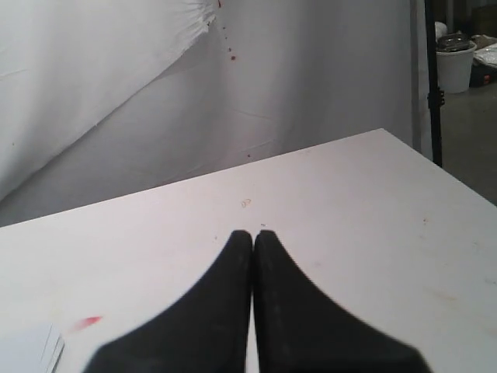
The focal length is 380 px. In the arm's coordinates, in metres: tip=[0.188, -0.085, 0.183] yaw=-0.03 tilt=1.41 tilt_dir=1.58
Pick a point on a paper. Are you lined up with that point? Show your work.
Paper: at (31, 347)
Spot straight below the gripper: below the picture
Error right in the picture ≈ -0.269 m
Error up in the picture ≈ 0.167 m
Picture right, in the arm's axes = (cos(yaw), sin(yaw)) = (cos(-0.03), sin(-0.03)) = (1.000, -0.030)
Picture up, in the arm's axes = (-sin(yaw), cos(yaw)) = (0.030, 1.000)
Move = error right × picture right + error up × picture up = -0.269 × (1.000, -0.030) + 0.167 × (0.030, 1.000) = (-0.264, 0.175) m
Goal = tip + move = (0.188, -0.085) + (-0.264, 0.175) = (-0.076, 0.090) m
Length of the move = √((-0.264)² + 0.175²) = 0.317 m
Lined up (within 0.02 m)? 0.317 ≥ 0.02, so no
